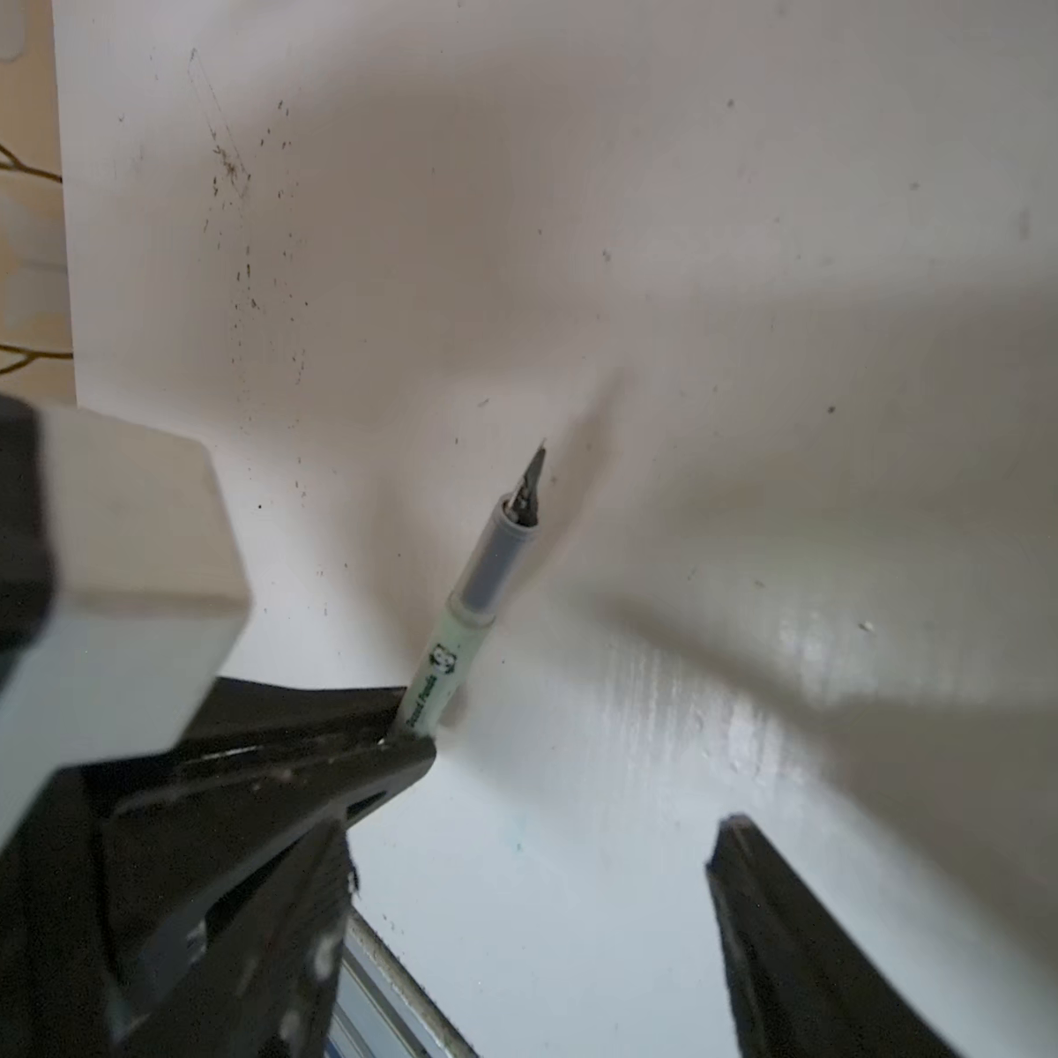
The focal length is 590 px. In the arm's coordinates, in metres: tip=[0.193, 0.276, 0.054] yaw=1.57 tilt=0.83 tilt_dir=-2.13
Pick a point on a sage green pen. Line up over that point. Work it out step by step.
Sage green pen: pixel (514, 523)
Going straight down, the gripper lands at: (673, 751)
Offset right in the image: about -0.024 m
Offset up in the image: about 0.046 m
Image right, in the arm's axes = (cos(yaw), sin(yaw)) = (cos(1.57), sin(1.57)) = (0.001, 1.000)
Image up, in the arm's axes = (-sin(yaw), cos(yaw)) = (-1.000, 0.001)
Move = offset right * image right + offset up * image up = -0.024 * (0.001, 1.000) + 0.046 * (-1.000, 0.001) = (-0.046, -0.024) m
Target = tip + move = (0.193, 0.276) + (-0.046, -0.024) = (0.147, 0.252) m
Distance to move = sqrt((-0.046)^2 + (-0.024)^2) = 0.052 m
Lined up already (within 0.02 m)? 0.052 >= 0.02, so no
